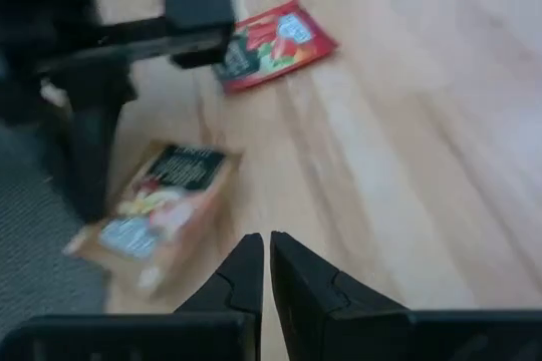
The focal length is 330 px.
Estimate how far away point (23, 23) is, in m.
0.136
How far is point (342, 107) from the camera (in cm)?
17.9
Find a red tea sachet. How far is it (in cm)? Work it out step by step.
Position in the image: (280, 41)
Edges: (214, 67), (317, 25)
Apparent span = √((317 - 214)² + (67 - 25)²) = 111 px
Real span ≈ 7.4 cm
Depth = focal length × real span / apparent span = 330 × 7.4 / 111 = 22.0 cm
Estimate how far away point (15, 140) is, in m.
0.208
